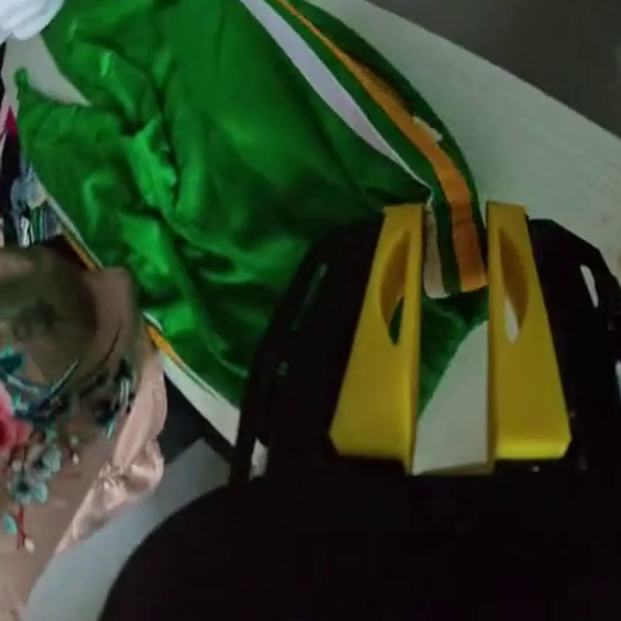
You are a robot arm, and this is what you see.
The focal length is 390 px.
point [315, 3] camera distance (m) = 0.192
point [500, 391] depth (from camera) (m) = 0.066
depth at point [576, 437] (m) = 0.056
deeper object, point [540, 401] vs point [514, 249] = point [514, 249]
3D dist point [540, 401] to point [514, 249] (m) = 0.041
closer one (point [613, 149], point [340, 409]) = point [340, 409]
